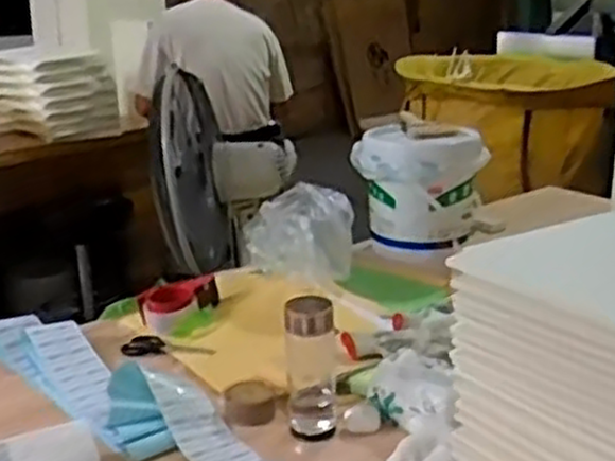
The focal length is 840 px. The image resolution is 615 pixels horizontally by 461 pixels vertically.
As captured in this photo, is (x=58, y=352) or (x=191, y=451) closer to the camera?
(x=191, y=451)

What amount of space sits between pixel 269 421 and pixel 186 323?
0.982 ft

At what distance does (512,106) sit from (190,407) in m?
1.787

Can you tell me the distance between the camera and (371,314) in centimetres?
142.2

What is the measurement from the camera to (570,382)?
0.702 m

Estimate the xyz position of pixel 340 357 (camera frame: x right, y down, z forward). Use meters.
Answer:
(0.051, 0.193, 1.272)

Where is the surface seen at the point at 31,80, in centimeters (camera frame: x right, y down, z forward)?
(-84.2, -45.9, 267.0)

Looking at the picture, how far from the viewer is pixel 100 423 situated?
1.111 m

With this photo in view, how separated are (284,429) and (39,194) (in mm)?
1864

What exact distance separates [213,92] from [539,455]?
2.189m

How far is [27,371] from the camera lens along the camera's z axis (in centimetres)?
127.5

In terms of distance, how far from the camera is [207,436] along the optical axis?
110.8cm

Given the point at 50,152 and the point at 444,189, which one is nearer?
the point at 444,189

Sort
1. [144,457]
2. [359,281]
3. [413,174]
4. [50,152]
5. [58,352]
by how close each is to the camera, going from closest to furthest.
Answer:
[144,457] < [58,352] < [413,174] < [359,281] < [50,152]

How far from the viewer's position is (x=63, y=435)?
98.5cm

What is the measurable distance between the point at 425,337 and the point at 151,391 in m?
0.410

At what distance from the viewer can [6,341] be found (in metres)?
1.345

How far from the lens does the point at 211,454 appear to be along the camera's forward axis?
107.2cm

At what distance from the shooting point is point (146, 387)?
1140 mm

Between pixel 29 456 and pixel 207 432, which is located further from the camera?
pixel 207 432

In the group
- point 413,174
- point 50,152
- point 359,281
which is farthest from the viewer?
point 50,152

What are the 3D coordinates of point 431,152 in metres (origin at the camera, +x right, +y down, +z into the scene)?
(0.239, -0.151, 1.624)

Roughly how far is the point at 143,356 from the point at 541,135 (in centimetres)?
176.0
